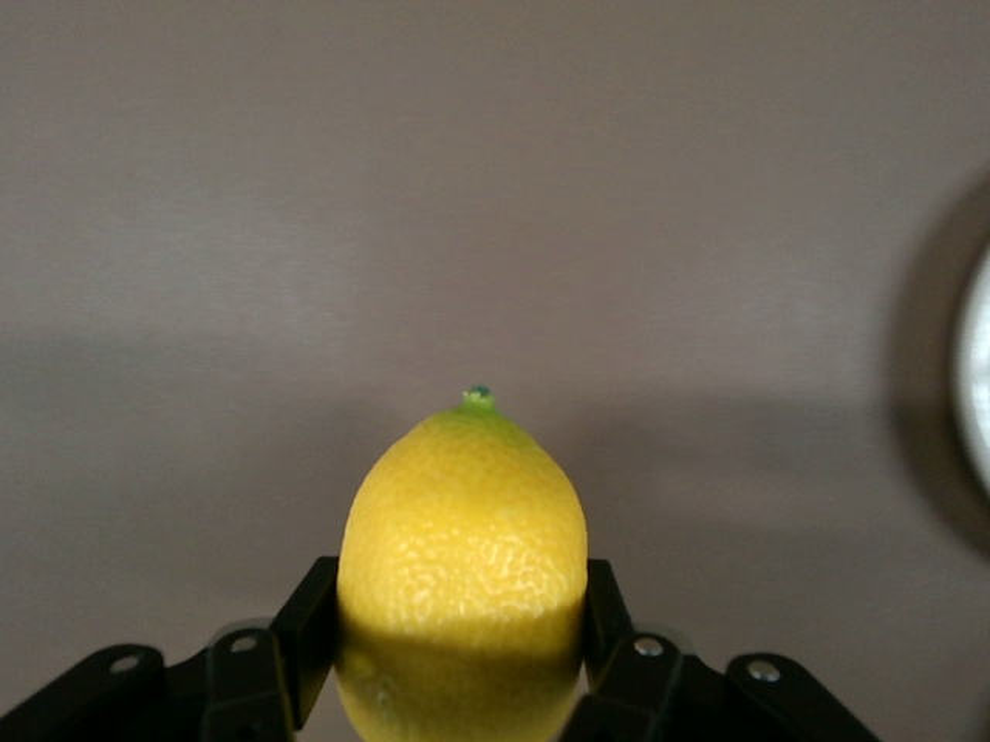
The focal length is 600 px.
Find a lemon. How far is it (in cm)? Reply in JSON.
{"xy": [461, 578], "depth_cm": 12.0}
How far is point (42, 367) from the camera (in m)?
0.252
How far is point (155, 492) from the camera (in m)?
0.255
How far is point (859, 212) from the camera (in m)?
0.251
